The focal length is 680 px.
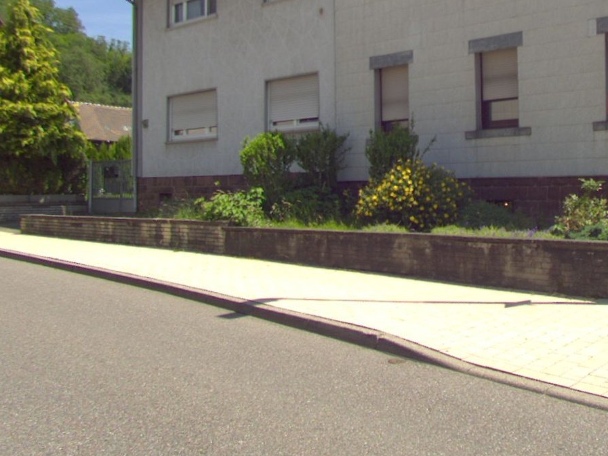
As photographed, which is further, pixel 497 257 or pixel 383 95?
pixel 383 95

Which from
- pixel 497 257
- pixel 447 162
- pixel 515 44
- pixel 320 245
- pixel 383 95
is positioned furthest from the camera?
pixel 383 95

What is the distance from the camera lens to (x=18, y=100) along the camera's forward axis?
21.4m

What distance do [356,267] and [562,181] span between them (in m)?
3.89

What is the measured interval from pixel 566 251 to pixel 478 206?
295 cm

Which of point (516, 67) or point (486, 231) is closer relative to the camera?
point (486, 231)

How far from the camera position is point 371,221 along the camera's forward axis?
35.7 feet

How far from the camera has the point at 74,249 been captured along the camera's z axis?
46.2 ft

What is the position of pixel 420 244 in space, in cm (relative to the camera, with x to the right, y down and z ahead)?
(159, 23, 912)

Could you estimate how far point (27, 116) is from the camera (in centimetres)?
2084

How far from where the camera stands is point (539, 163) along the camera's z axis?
1117 centimetres

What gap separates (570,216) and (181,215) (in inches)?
303

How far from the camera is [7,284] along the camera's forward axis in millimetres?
10504

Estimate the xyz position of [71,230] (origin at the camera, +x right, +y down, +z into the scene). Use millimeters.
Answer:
(-5054, 16, 16051)

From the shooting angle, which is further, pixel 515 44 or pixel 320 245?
pixel 515 44

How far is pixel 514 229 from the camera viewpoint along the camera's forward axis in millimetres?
9393

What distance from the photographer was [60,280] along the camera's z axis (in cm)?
1060

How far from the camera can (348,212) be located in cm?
1291

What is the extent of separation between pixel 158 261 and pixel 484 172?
5.81m

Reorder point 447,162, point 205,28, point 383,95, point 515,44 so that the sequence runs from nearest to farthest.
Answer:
point 515,44, point 447,162, point 383,95, point 205,28

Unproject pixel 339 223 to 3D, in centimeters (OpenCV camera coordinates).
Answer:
(63, -6, 1154)

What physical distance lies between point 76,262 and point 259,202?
10.4 ft

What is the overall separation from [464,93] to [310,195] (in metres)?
3.60
